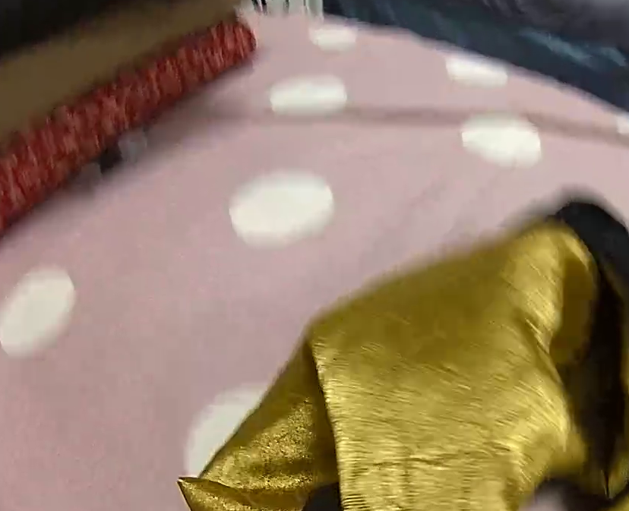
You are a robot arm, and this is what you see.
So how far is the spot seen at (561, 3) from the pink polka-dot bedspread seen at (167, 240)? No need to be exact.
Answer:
Estimated: 37 in.
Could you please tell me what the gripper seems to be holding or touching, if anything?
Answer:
Possibly the shiny fabric; it's unclear
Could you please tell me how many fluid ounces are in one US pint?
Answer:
There are 16 US fluid ounces in one US pint.
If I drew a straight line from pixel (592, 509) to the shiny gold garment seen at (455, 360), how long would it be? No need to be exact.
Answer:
Close to 6 in.
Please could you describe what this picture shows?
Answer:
A shiny gold cloth with dark parts lies on a pink surface with white spots, with a red patterned item at the upper left.
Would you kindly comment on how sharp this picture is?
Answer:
The picture is rather blurry, with motion blur softening many of the edges.
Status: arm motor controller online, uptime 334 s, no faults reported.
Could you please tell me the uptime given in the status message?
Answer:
334 s
